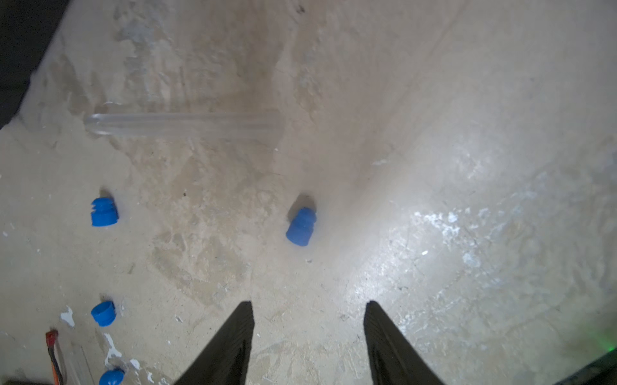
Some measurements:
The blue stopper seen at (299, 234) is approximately 15 millimetres in width.
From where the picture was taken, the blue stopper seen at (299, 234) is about 136 millimetres away.
